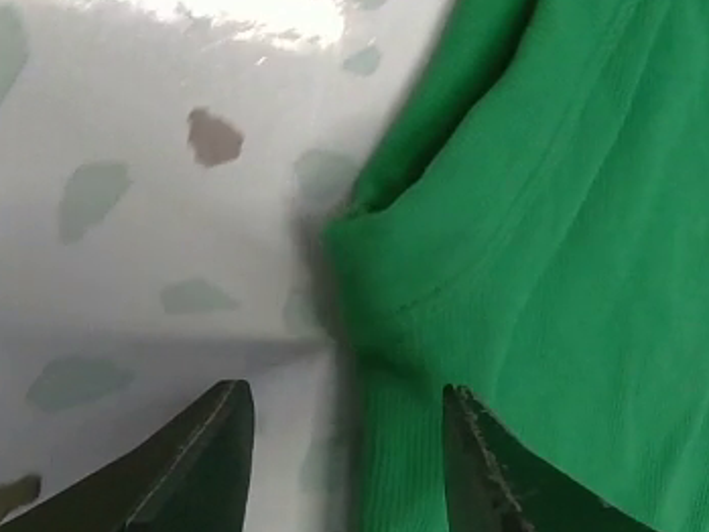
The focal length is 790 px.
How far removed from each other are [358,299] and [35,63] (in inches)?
2.78

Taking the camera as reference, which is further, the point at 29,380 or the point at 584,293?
the point at 584,293

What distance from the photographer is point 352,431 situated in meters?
0.173

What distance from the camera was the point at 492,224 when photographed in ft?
0.540

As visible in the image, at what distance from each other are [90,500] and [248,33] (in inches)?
3.20

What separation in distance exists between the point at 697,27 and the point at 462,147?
0.080 m

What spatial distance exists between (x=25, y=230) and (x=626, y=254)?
0.140m

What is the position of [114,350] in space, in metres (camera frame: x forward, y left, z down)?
(0.139, 0.042, 0.015)

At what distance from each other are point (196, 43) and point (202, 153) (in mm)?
18

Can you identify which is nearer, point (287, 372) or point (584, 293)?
point (287, 372)

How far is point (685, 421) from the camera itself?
9.10 inches

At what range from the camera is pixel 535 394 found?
7.63 inches

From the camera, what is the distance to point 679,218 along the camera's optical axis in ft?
0.675

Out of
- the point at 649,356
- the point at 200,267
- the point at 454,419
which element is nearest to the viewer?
the point at 454,419

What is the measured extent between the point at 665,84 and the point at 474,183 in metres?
0.065

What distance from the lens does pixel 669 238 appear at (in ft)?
0.675

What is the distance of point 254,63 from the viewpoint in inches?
5.43

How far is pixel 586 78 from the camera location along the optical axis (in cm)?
16.9

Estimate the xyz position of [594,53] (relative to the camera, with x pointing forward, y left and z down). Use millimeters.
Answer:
(168, -52, -46)

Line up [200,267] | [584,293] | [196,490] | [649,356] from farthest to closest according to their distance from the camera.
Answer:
[649,356] → [584,293] → [200,267] → [196,490]

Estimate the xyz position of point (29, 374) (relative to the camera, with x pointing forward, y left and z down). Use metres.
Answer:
(0.133, 0.054, 0.018)

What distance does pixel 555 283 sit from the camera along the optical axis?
18.7cm
